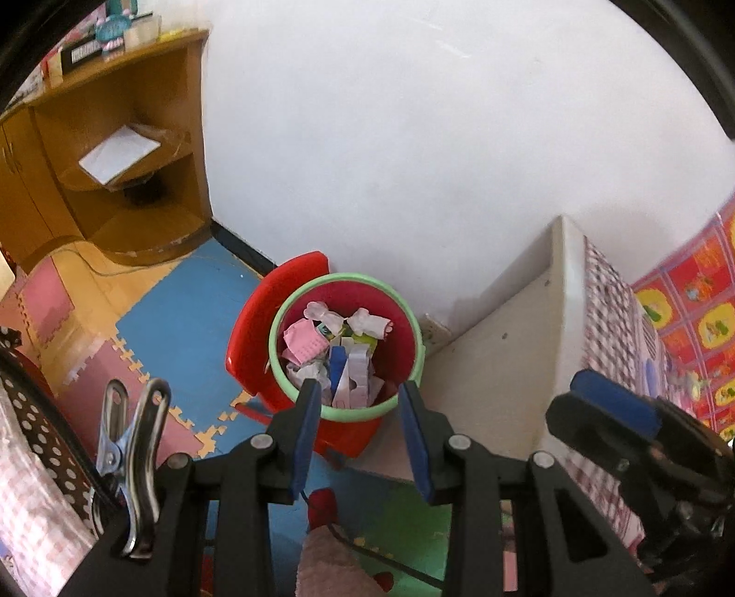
(1) Please tell me the depth of the point at (366,557) as seen from the camera. Measure in centimeters.
Solution: 61.5
(2) Assess if the point at (514,309) is at a larger distance from the camera than the point at (543,112). (Y/N)
Solution: Y
(3) Give the depth of the white wall at (416,136) relative to the camera. Measure in centimeters.
Solution: 40.2
(4) the depth at the point at (593,242)? Measure in centimeters.
Solution: 34.3
(5) What's the depth to the point at (545,259)? Measure in centimeters.
Solution: 42.3
(6) dist the point at (593,242) to the white wall at (416,136)? Measure in centimeters.
Solution: 33.4
